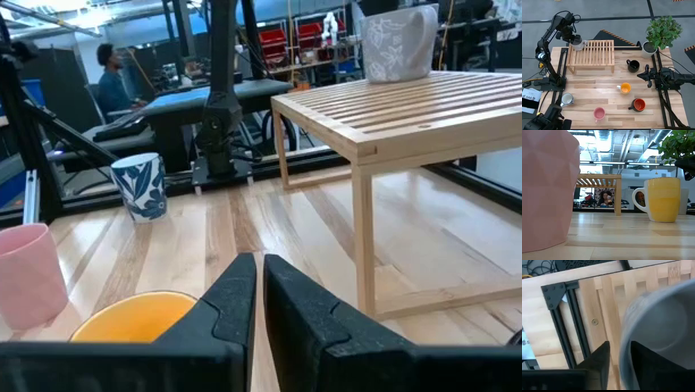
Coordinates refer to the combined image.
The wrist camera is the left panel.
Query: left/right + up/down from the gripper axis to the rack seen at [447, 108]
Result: Right by 190 mm and up by 22 mm
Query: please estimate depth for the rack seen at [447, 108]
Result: 329 mm
